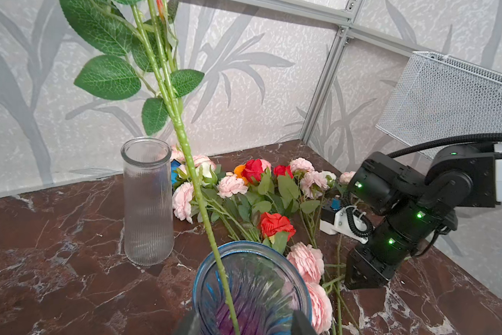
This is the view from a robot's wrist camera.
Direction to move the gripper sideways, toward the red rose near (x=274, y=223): right.
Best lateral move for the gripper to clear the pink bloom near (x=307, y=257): left.
